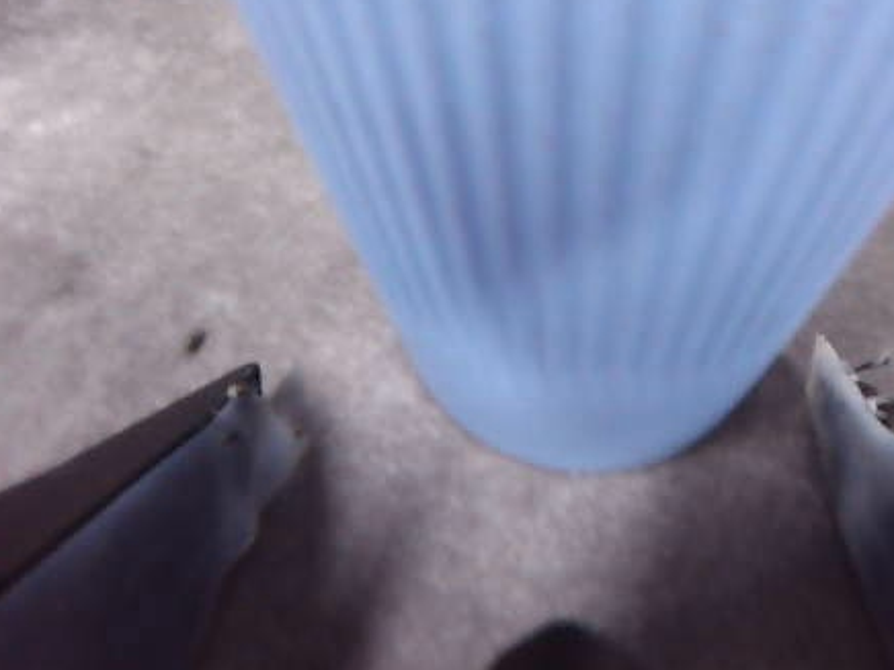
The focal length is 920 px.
### Quick one: fingertip distance to the cup @ (624, 115)? A rough figure will do. Spell it out.
eighty-three millimetres

